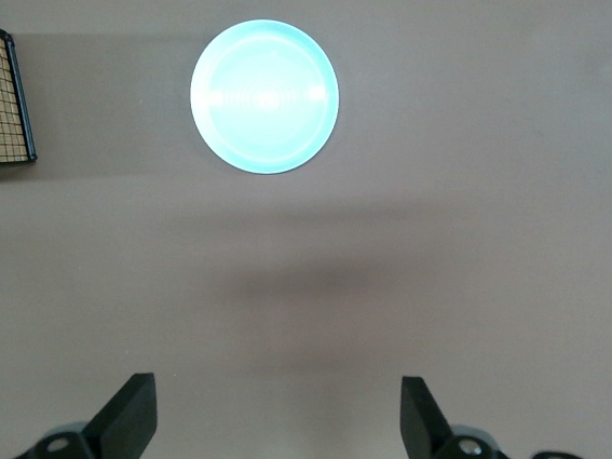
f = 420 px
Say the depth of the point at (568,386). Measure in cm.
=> Roughly 64.9 centimeters.
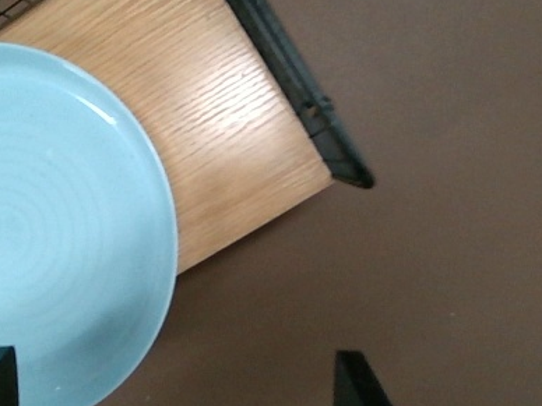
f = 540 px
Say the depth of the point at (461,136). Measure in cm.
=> Roughly 41.6 centimeters.
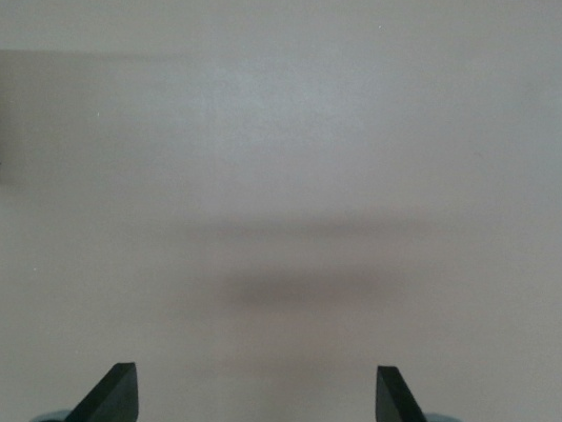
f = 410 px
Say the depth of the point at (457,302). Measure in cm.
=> Roughly 60.0 centimeters.
